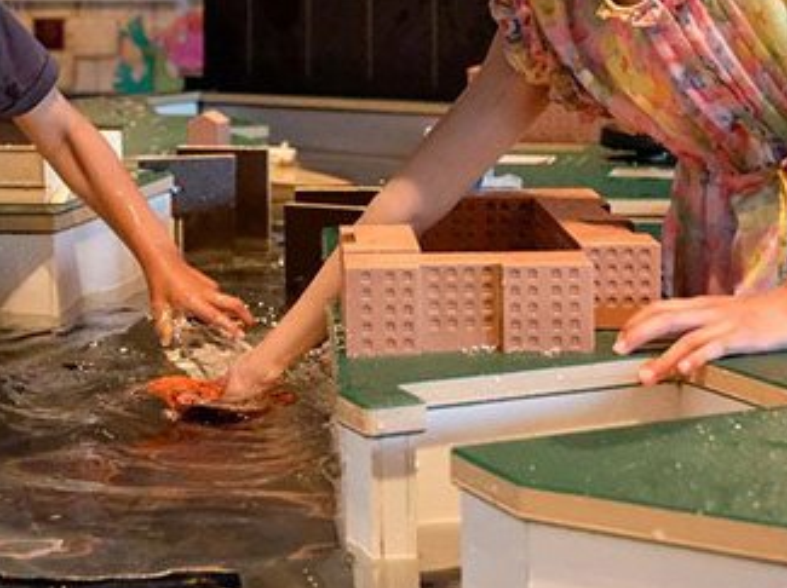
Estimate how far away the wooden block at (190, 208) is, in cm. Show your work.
Edge pixels: (186, 153), (186, 252)
True size ≈ 21.4 cm
Apparent size = 252 - 153 = 99 px
Focal length ≈ 1860 px
Distance = focal length × true size / apparent size = 1860 × 21.4 / 99 = 402.1 cm
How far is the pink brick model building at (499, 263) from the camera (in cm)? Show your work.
Edge pixels: (342, 275), (660, 269)
True size ≈ 32.6 cm
Apparent size = √((660 - 342)² + (275 - 269)²) = 318 px
Distance = focal length × true size / apparent size = 1860 × 32.6 / 318 = 190.7 cm
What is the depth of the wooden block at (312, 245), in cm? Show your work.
Edge pixels: (372, 189), (286, 303)
True size ≈ 23.5 cm
Apparent size = √((372 - 286)² + (303 - 189)²) = 143 px
Distance = focal length × true size / apparent size = 1860 × 23.5 / 143 = 305.7 cm
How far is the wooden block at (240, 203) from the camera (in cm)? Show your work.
Edge pixels: (222, 146), (222, 248)
True size ≈ 22.5 cm
Apparent size = 248 - 146 = 102 px
Distance = focal length × true size / apparent size = 1860 × 22.5 / 102 = 410.3 cm
